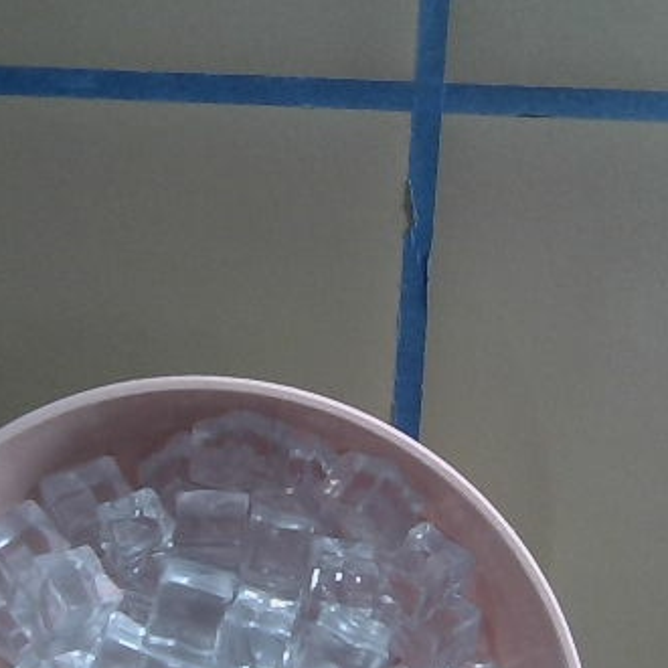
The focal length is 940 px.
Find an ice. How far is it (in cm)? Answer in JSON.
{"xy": [73, 492], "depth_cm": 29.0}
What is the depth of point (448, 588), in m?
0.292
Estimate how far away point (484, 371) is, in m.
0.329
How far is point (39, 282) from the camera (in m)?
0.335
